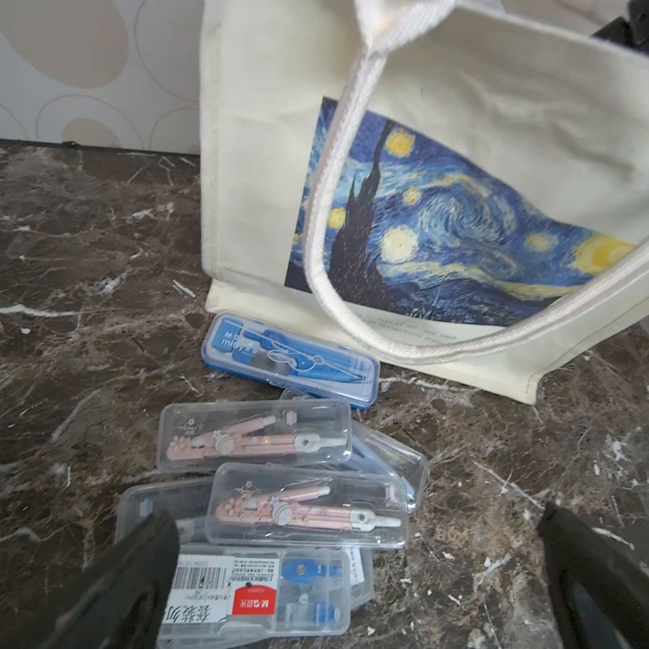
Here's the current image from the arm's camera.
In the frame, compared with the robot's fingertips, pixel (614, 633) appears lower.
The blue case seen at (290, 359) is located 24.1 cm from the end effector's fingertips.
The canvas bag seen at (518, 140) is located 18.9 cm from the end effector's fingertips.
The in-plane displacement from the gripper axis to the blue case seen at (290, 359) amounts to 6.1 cm left and 8.7 cm down.
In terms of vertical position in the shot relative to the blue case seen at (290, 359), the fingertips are further down.
